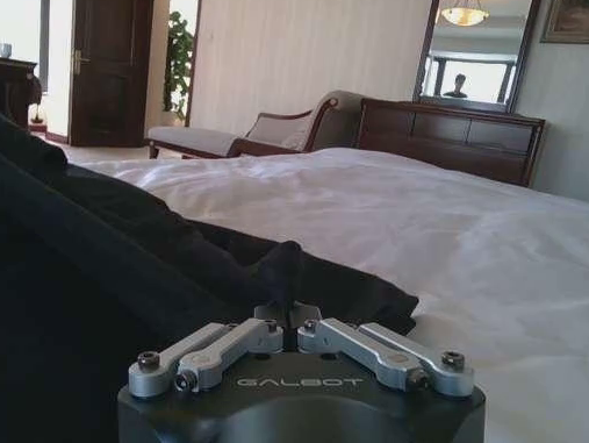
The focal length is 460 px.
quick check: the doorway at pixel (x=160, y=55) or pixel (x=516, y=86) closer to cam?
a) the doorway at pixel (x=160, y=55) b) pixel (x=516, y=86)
b) pixel (x=516, y=86)
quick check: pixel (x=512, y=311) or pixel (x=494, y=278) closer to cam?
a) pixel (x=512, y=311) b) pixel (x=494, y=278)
a) pixel (x=512, y=311)
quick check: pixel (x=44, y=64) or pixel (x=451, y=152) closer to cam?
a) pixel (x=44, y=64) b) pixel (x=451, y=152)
b) pixel (x=451, y=152)
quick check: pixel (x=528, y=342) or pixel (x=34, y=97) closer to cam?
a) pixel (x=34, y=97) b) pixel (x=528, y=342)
b) pixel (x=528, y=342)
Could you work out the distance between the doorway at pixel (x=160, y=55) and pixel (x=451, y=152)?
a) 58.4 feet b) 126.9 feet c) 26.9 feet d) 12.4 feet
d) 12.4 feet
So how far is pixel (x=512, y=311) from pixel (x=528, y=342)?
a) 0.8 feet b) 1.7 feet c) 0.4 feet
c) 0.4 feet
